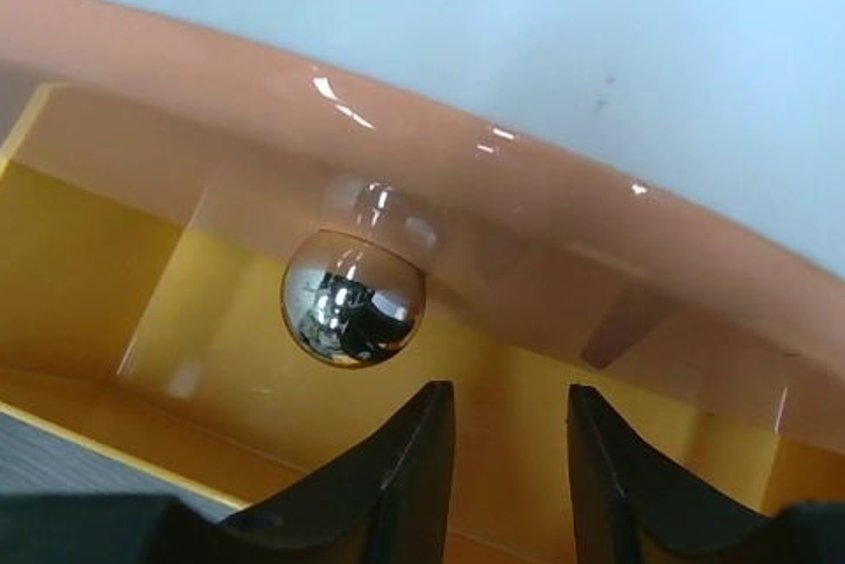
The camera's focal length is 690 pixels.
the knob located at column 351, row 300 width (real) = 22 millimeters
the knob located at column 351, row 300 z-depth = 104 millimeters
